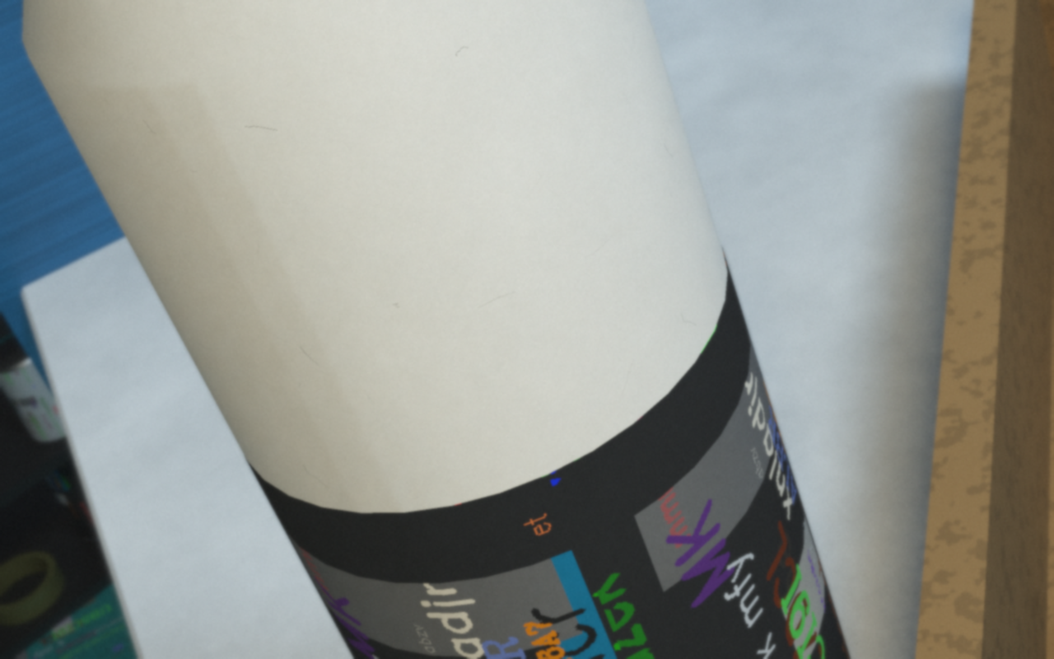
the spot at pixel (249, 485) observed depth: 56.0 cm
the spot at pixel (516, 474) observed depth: 27.0 cm
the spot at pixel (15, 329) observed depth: 71.8 cm
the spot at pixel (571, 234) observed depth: 25.5 cm
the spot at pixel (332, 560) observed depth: 29.3 cm
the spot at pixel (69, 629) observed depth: 206.0 cm
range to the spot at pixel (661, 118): 27.0 cm
